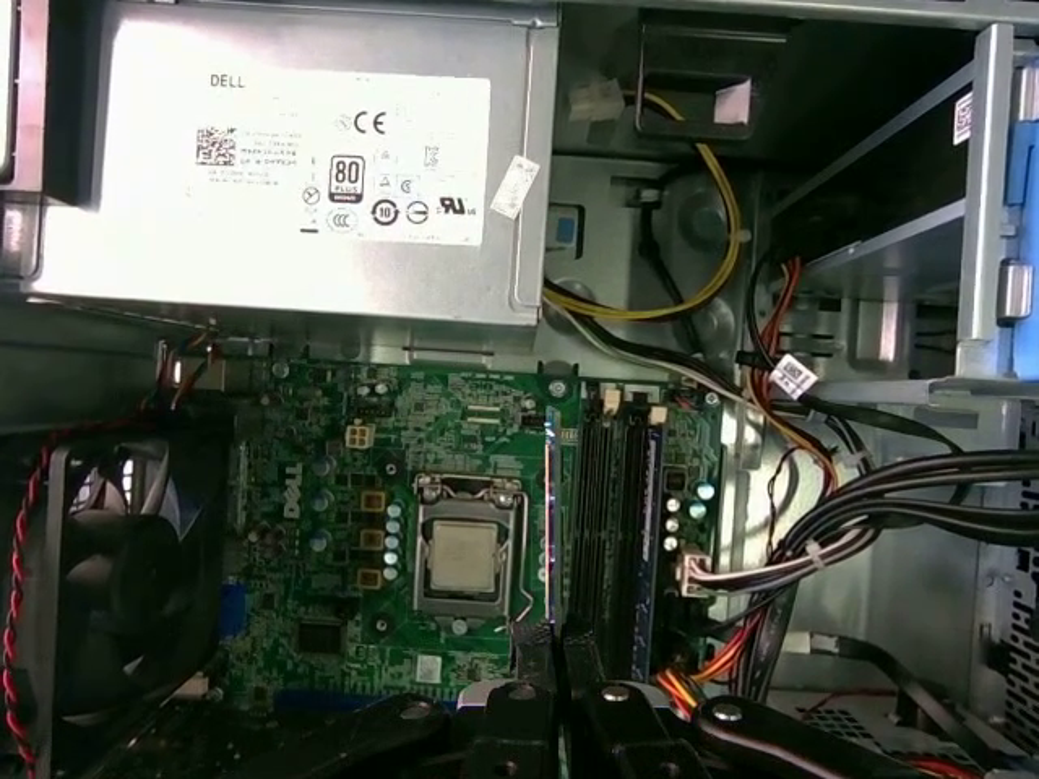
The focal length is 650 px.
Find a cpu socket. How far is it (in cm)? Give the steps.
Position in the image: (471, 515)
Opposite edges: (470, 477), (470, 619)
Size in the image = 619 − 477 = 142 px
Physical size ≈ 6.6 cm
Depth = focal length × physical size / size in the image = 650 × 6.6 / 142 = 30.2 cm
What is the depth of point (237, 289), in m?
0.164
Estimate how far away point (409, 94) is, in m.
0.162
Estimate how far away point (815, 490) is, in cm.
31.5
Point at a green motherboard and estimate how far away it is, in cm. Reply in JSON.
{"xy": [401, 503], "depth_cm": 30.3}
